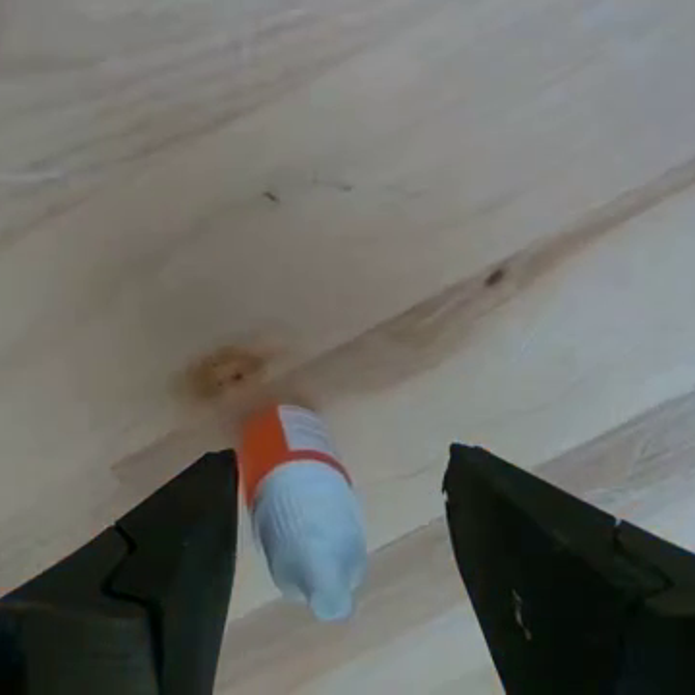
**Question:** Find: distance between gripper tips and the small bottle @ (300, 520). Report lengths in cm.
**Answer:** 1.9

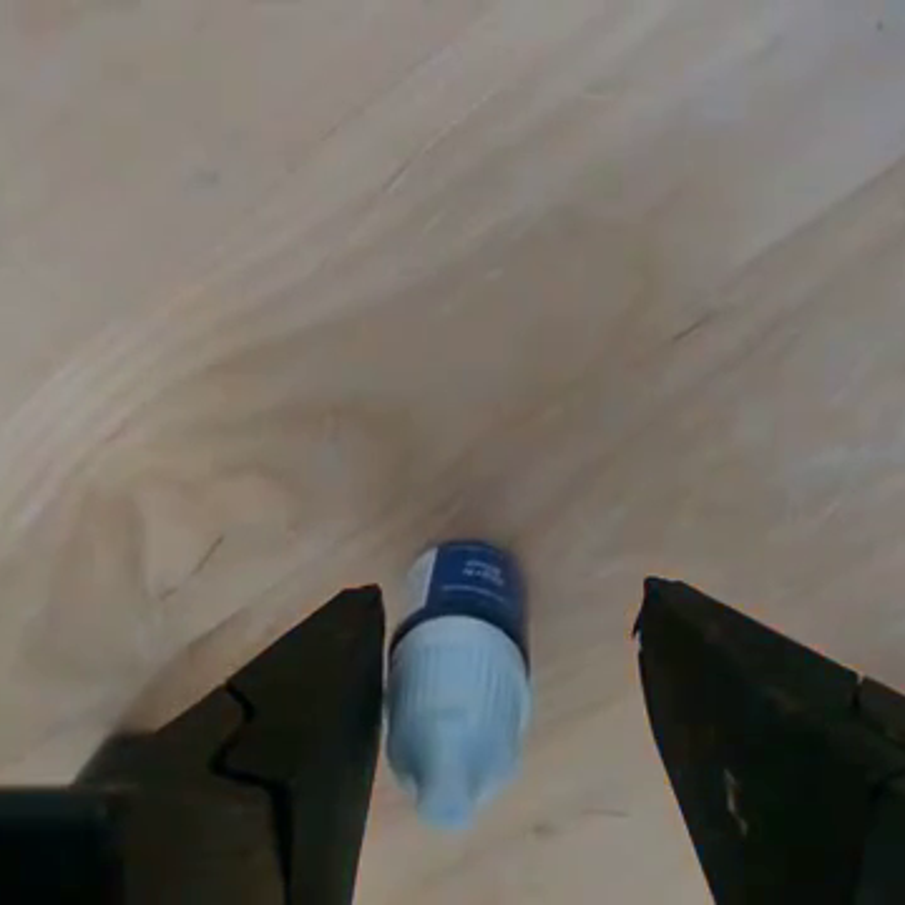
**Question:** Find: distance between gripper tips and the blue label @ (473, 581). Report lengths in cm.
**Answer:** 0.6

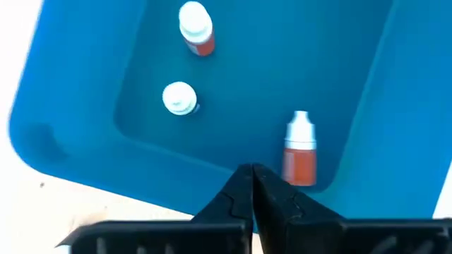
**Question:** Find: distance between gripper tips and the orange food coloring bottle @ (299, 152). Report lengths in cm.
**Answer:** 5.9

